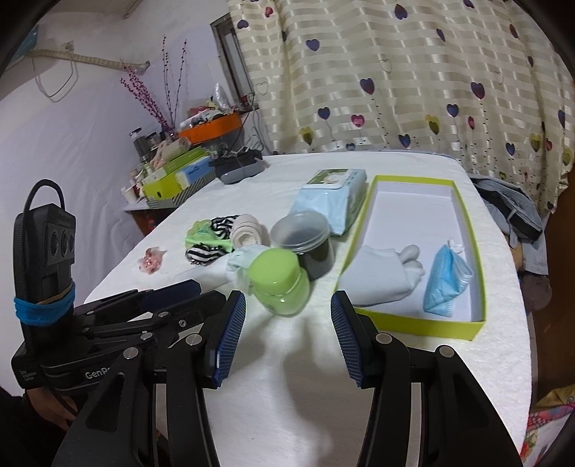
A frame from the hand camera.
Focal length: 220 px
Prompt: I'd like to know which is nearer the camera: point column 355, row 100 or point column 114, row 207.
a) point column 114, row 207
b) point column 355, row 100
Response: b

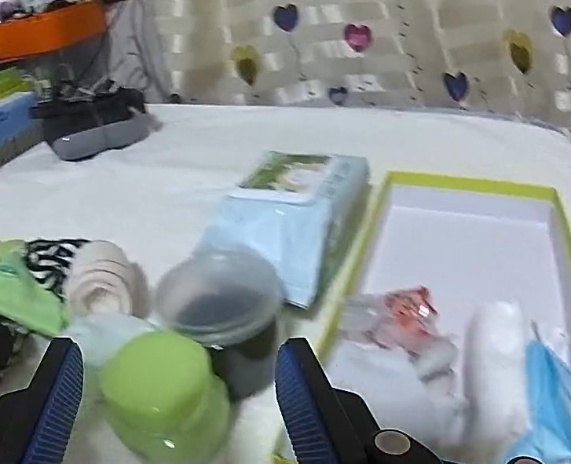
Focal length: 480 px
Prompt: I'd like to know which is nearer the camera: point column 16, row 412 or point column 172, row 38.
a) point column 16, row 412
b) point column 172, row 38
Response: a

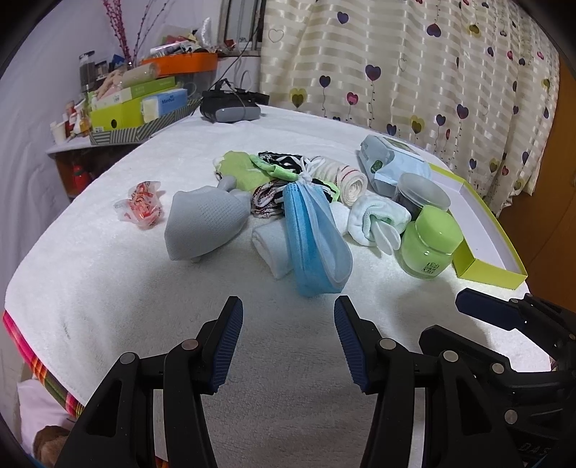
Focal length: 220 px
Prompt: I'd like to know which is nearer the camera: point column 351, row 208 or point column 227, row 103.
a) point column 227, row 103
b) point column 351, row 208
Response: b

